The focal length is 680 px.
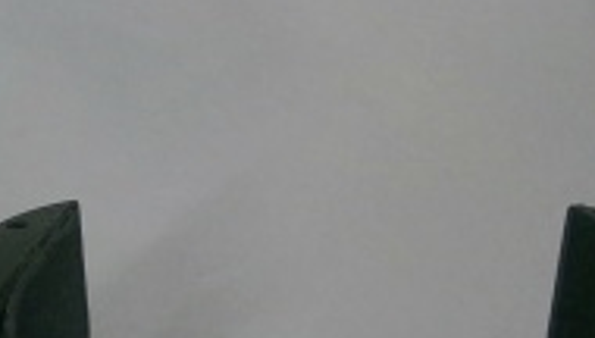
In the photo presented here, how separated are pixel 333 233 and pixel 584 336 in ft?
0.32

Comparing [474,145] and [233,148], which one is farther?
[474,145]

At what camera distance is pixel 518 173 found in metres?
0.24

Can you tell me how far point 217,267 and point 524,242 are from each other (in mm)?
105

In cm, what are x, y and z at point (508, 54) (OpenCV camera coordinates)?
(8.1, -4.3, 27.3)

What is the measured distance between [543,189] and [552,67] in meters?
0.07

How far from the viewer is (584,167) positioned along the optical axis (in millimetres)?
252

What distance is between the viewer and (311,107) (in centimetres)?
21.3

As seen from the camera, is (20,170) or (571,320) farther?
(20,170)

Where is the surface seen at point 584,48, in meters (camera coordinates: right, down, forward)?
(0.119, -0.050, 0.299)

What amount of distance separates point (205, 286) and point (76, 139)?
0.05 metres

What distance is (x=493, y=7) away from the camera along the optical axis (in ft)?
0.95

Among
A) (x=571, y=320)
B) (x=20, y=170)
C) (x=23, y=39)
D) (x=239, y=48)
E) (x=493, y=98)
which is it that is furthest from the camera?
(x=493, y=98)

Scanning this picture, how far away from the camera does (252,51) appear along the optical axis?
0.22 meters

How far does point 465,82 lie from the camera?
25.2 cm

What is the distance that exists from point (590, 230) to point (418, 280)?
3.86 inches

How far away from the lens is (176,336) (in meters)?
0.15

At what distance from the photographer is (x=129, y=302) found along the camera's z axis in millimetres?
153

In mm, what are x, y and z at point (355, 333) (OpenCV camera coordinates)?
(15, 42, 173)

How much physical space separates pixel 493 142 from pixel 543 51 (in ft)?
0.22

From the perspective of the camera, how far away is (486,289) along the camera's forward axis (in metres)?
0.20

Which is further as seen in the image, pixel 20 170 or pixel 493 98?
pixel 493 98

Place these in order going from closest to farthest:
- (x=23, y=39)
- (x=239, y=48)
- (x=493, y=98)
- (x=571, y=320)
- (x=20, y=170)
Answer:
(x=571, y=320) < (x=20, y=170) < (x=23, y=39) < (x=239, y=48) < (x=493, y=98)
